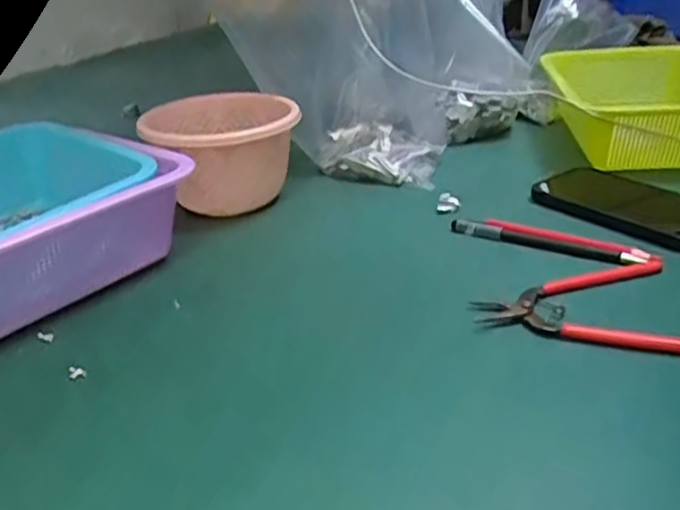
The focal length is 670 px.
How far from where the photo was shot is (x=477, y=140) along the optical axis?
0.789 metres

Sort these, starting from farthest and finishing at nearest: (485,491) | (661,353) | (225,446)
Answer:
(485,491) > (661,353) > (225,446)

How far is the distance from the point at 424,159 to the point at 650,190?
22.1 centimetres

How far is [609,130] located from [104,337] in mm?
498

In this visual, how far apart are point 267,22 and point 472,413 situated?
43.9 cm

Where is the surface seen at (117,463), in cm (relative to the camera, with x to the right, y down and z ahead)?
(-12.0, 11.2, 36.3)

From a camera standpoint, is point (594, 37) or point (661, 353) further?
point (594, 37)

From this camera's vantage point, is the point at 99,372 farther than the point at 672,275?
No

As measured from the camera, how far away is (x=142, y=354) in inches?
17.53

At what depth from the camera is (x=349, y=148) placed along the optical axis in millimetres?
731

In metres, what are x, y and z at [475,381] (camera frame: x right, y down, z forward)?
(0.092, 0.086, 0.455)

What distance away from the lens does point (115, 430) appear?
386 mm

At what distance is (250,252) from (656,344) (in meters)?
0.299

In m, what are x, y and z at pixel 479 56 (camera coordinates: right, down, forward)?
(0.162, -0.230, 0.781)

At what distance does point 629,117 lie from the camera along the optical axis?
0.630 meters

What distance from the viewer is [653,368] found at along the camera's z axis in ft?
1.357

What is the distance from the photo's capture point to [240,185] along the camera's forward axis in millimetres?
620

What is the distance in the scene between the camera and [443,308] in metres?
0.463

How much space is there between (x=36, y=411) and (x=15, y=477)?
5.3 centimetres

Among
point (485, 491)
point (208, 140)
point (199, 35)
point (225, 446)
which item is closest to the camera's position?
point (225, 446)

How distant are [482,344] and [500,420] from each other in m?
0.057

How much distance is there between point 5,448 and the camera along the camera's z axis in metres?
0.381

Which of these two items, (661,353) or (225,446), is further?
(661,353)
